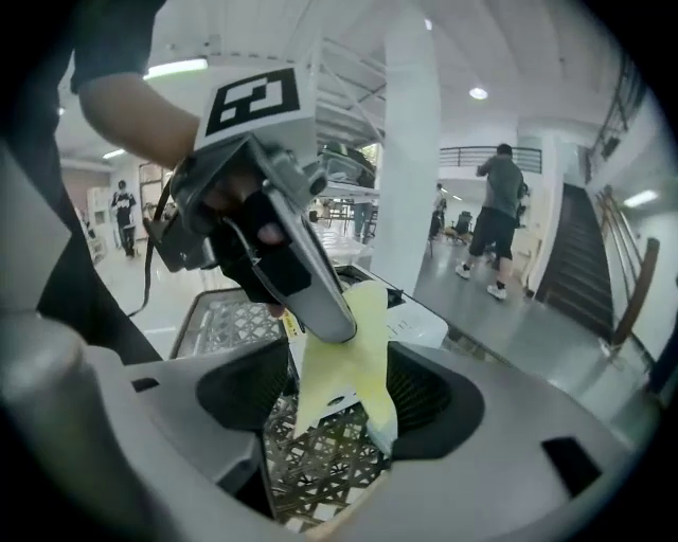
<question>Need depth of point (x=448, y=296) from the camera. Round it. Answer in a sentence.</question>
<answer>Looking through the camera, point (x=448, y=296) is about 1.46 m away.</answer>
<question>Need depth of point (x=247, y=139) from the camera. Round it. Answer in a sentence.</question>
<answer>Looking through the camera, point (x=247, y=139) is about 0.07 m away.</answer>
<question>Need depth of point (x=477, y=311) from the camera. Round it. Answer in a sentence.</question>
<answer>Looking through the camera, point (x=477, y=311) is about 1.21 m away.</answer>
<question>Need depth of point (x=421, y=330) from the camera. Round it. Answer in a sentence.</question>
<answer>Looking through the camera, point (x=421, y=330) is about 0.23 m away.</answer>
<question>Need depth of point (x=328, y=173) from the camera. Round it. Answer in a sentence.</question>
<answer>Looking through the camera, point (x=328, y=173) is about 0.80 m away.</answer>
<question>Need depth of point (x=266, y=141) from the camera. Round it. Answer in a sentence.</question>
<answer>Looking through the camera, point (x=266, y=141) is about 0.08 m away.</answer>
